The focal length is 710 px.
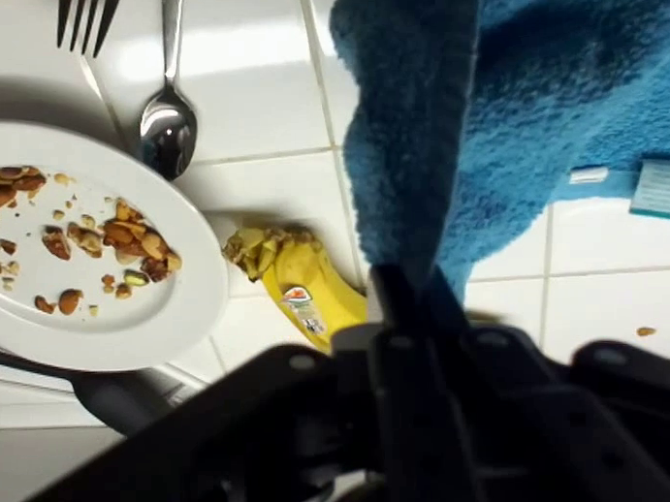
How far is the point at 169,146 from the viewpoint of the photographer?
0.359 m

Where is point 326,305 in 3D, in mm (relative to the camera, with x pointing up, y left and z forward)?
(-32, 6, 416)

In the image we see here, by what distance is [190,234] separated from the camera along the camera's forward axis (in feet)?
1.302

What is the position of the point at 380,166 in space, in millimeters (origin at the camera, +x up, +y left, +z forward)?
(19, -10, 157)

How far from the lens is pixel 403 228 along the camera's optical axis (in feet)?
0.507

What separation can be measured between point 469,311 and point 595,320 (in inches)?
3.09

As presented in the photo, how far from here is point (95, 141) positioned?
1.144ft

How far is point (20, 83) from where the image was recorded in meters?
0.351

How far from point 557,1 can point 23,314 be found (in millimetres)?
396

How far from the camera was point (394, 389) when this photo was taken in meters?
0.107

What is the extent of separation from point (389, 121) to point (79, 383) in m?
0.422

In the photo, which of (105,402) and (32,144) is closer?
(32,144)

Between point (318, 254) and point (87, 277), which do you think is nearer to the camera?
point (318, 254)

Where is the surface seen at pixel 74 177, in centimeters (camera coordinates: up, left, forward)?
(4.0, 14.3, 37.9)

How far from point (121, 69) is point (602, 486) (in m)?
0.314

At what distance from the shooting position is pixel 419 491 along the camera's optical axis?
0.084m

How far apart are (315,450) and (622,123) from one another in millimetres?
279

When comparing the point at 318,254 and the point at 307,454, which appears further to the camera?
the point at 318,254

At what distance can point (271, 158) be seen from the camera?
0.381m

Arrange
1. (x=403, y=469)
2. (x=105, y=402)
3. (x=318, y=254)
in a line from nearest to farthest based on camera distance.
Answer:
(x=403, y=469) < (x=318, y=254) < (x=105, y=402)

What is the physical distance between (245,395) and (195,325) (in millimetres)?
344

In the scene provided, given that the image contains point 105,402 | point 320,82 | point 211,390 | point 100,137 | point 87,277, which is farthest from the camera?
point 105,402

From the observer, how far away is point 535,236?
1.357ft
